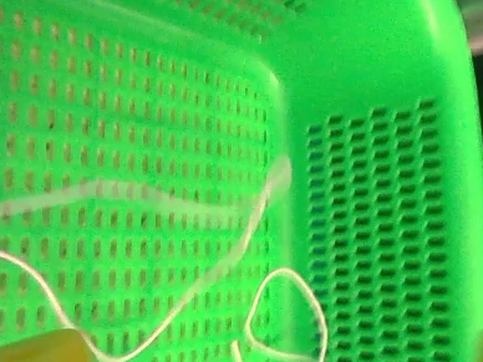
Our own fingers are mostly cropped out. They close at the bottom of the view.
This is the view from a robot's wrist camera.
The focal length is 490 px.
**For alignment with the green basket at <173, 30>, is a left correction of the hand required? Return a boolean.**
True

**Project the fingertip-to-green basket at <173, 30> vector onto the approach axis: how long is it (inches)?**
6.2 in.

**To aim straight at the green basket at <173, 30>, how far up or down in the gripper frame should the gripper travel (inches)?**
1.3 in up.

